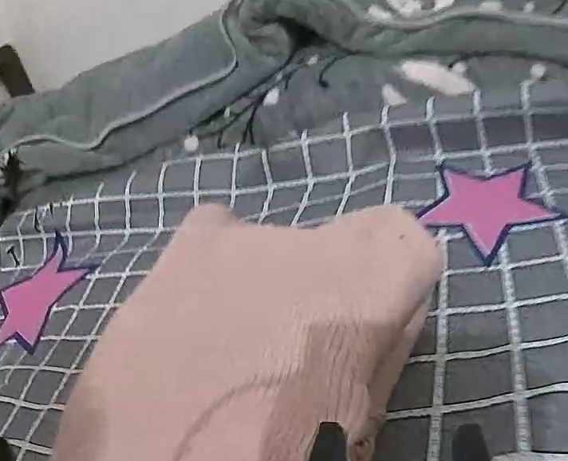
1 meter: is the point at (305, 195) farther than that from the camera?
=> No
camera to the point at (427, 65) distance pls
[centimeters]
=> Depth: 45.0 centimeters.
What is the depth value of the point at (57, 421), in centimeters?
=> The depth is 32.5 centimeters.
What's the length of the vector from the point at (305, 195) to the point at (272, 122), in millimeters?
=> Approximately 95 millimeters.
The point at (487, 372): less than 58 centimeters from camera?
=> Yes
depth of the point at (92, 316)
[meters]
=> 0.432 meters from the camera.
